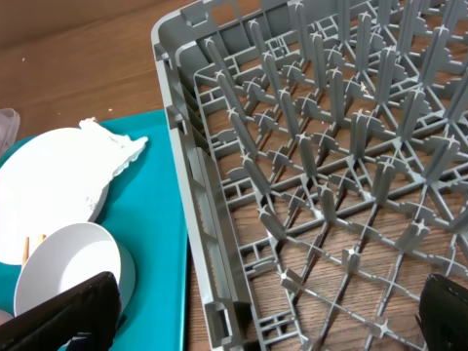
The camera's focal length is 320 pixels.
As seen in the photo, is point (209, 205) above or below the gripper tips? Above
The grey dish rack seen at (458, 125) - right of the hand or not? Yes
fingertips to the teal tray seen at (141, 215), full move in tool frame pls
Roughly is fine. Left 15 cm, down 13 cm and forward 25 cm
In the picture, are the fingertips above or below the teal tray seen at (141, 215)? Below
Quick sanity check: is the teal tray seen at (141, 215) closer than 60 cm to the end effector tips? Yes
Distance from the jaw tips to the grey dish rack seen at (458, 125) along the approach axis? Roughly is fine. 25 cm
